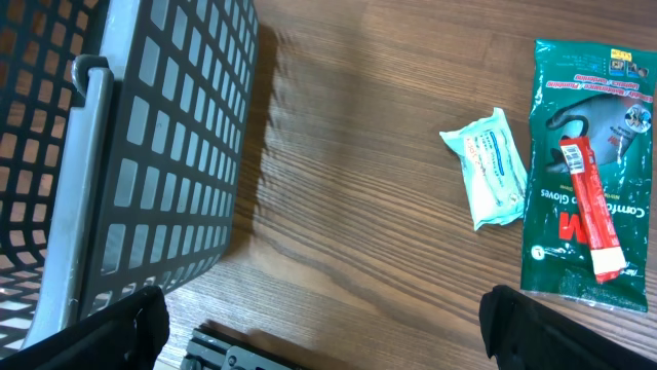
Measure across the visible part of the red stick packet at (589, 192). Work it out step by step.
True size ≈ 15.2 cm
Edges: (575, 137), (612, 277)
Size in pixels = sqrt((612 - 575)^2 + (277 - 137)^2) = 145 px
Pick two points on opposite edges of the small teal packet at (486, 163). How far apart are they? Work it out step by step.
True size ≈ 11.5 cm
Edges: (472, 123), (508, 222)
Size in pixels = sqrt((508 - 472)^2 + (222 - 123)^2) = 105 px
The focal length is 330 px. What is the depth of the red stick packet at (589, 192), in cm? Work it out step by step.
Distance from the camera = focal length * true size / size in pixels = 330 * 15.2 / 145 = 34.6 cm
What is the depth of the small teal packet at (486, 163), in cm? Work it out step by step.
Distance from the camera = focal length * true size / size in pixels = 330 * 11.5 / 105 = 36.1 cm
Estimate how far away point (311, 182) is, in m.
0.416
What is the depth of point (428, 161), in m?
0.404
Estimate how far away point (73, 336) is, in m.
0.064
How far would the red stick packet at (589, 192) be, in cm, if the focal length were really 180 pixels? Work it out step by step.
Distance from the camera = focal length * true size / size in pixels = 180 * 15.2 / 145 = 18.9 cm
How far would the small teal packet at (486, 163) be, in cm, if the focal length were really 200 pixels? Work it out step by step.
Distance from the camera = focal length * true size / size in pixels = 200 * 11.5 / 105 = 21.9 cm
